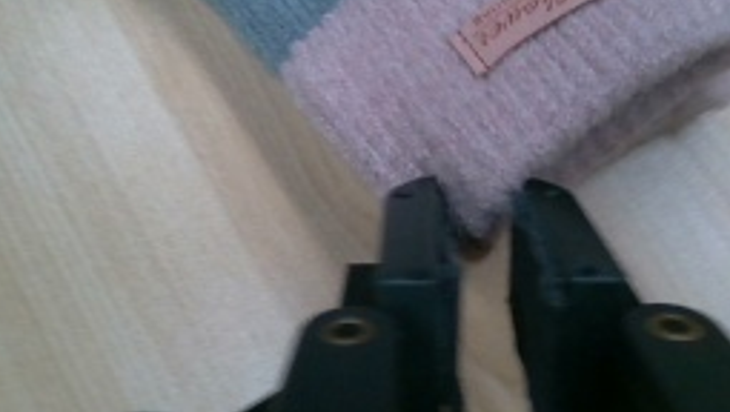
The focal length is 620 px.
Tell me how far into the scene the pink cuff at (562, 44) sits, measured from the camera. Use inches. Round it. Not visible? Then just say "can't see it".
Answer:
4 inches
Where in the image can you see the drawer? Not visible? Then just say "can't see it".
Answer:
can't see it
